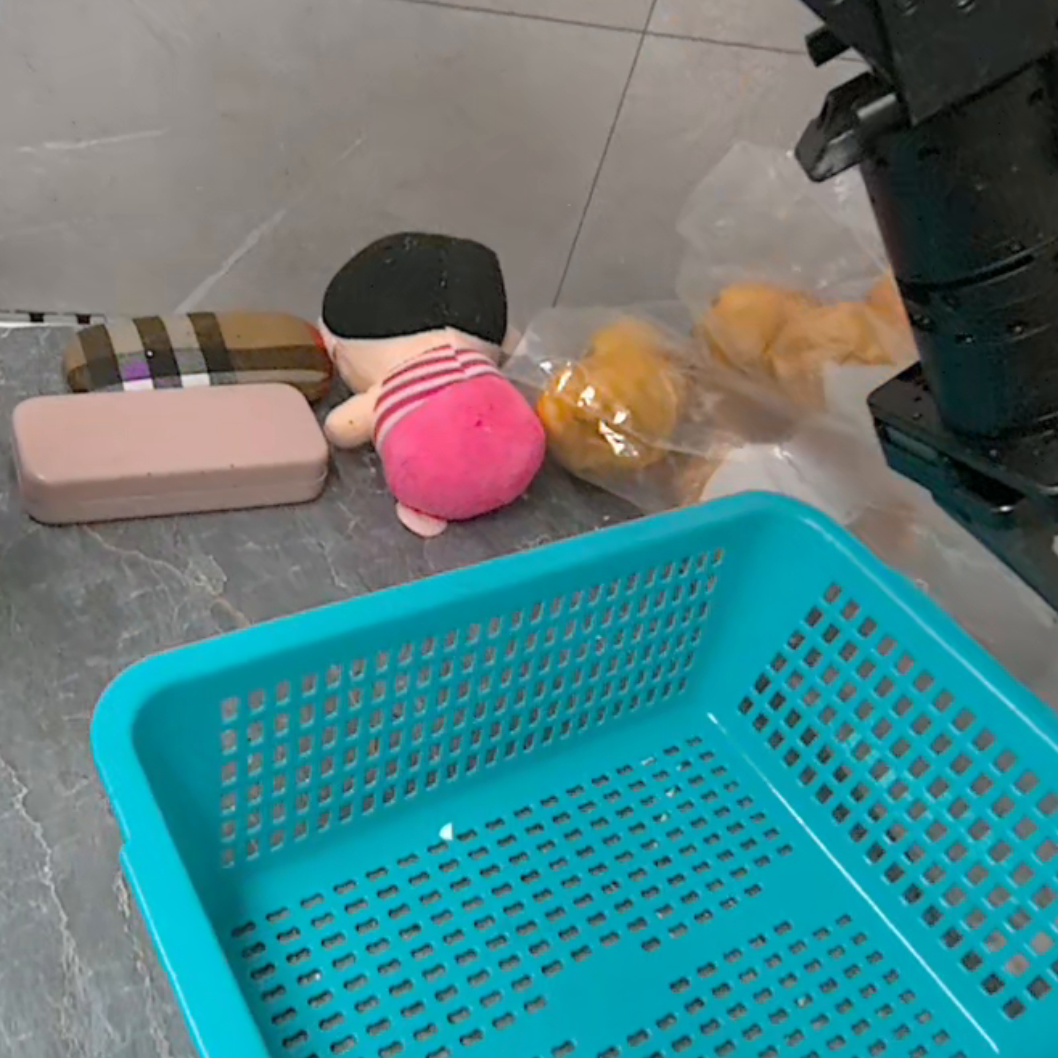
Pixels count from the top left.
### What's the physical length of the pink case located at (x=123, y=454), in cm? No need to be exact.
Approx. 16cm

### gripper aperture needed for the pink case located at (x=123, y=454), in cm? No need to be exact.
Approx. 7cm

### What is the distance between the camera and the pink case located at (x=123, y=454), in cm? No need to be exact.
Approx. 56cm

